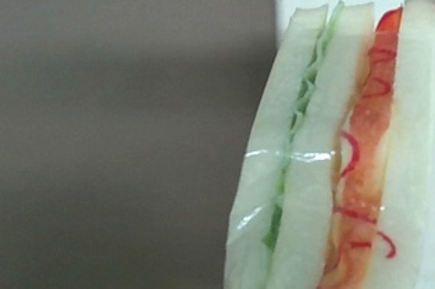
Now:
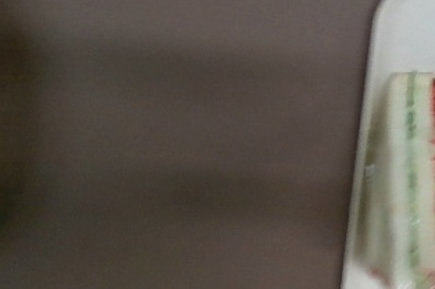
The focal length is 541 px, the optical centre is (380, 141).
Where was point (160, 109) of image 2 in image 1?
[30, 26]
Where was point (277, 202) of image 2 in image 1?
[194, 132]
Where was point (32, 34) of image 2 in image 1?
out of view
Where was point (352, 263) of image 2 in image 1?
hidden
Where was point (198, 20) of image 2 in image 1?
out of view
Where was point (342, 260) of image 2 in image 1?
hidden
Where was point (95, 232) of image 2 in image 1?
out of view
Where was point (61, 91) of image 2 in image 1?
out of view
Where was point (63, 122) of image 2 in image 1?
out of view
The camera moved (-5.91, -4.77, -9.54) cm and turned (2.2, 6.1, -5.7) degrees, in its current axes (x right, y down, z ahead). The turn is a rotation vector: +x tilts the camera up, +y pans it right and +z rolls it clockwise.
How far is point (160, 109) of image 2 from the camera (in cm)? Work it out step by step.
In image 1: (30, 26)
Lens distortion: small
With the camera's turn undone = (30, 26) rotated by (-2.2, -6.1, 5.7) degrees = (-41, 0)
Shift in x = -41 - 160 = -201 px
Pixels from centre = -41 - 380 = -421 px
Depth = (focal length * move right - pixels from centre * move ahead) / shift = (541 * (-5.91) - (-421) * (-9.54)) / (-201) = (-3197.31 - 4016.34) / (-201) = -7213.65 / (-201) = 35.9 cm
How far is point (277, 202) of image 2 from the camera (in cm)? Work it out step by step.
In image 1: (194, 132)
Lens distortion: small
With the camera's turn undone = (194, 132) rotated by (-2.2, -6.1, 5.7) degrees = (128, 131)
Shift in x = 128 - 277 = -149 px
Pixels from centre = 128 - 380 = -252 px
Depth = (focal length * move right - pixels from centre * move ahead) / shift = (541 * (-5.91) - (-252) * (-9.54)) / (-149) = (-3197.31 - 2404.08) / (-149) = -5601.39 / (-149) = 37.6 cm
